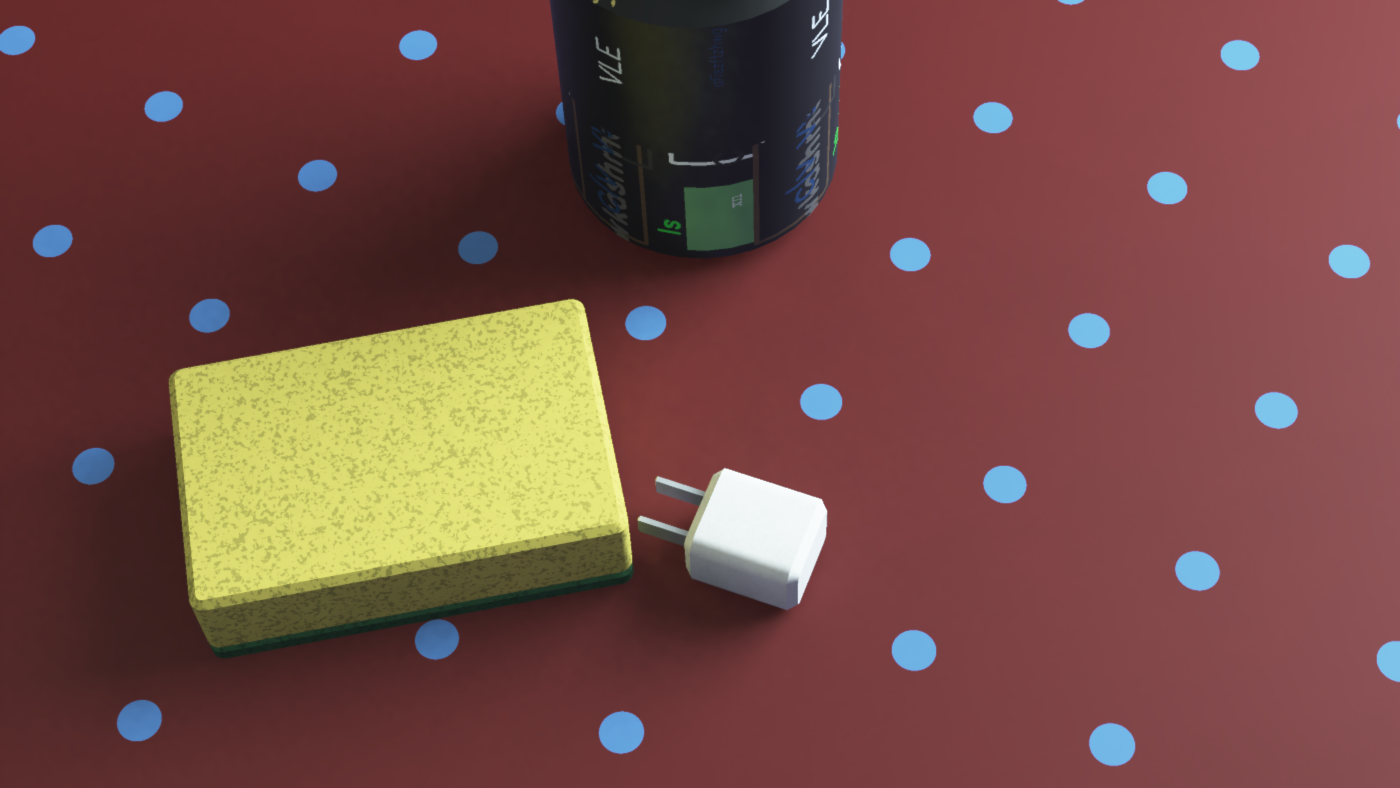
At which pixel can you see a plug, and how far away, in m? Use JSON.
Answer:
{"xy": [747, 536], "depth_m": 0.616}

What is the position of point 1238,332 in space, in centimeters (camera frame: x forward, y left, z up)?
(66.9, -15.2, 1.7)

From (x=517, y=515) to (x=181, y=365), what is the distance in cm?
12.5

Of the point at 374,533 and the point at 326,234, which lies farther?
the point at 326,234

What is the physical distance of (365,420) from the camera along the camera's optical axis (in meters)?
0.62

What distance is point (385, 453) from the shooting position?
61.9 centimetres

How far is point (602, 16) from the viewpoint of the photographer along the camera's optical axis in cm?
60.1

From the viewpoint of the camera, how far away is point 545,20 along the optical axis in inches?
28.95

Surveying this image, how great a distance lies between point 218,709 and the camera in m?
0.62

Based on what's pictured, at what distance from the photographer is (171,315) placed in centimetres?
68.2

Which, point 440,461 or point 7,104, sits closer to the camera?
point 440,461

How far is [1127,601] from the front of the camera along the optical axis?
2.056 ft

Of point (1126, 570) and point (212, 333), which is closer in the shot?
point (1126, 570)

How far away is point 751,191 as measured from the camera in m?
0.66

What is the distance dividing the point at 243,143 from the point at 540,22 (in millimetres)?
99

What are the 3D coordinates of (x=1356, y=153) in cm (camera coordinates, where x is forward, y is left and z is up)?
(70.0, -19.4, 7.1)

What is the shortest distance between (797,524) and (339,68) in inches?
8.68

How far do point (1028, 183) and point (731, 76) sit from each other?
4.94 inches
